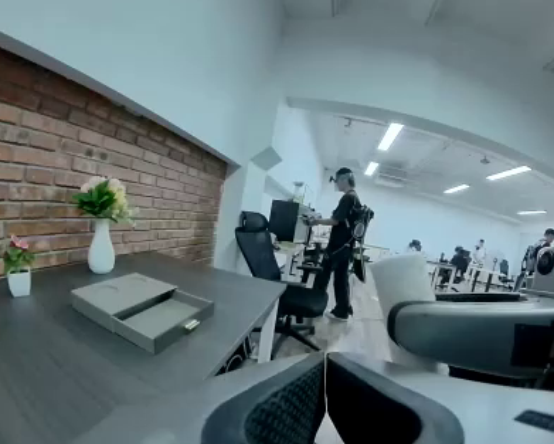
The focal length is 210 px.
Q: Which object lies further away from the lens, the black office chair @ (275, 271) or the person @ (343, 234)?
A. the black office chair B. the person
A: B
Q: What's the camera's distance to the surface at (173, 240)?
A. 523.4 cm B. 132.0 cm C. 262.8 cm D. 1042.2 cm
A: B
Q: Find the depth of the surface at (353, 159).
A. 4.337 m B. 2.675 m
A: A
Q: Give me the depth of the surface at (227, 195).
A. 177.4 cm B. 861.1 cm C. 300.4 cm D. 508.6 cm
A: A
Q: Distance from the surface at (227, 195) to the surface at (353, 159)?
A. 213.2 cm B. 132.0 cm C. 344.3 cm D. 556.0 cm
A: C
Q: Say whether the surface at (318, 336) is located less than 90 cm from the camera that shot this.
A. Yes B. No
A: B
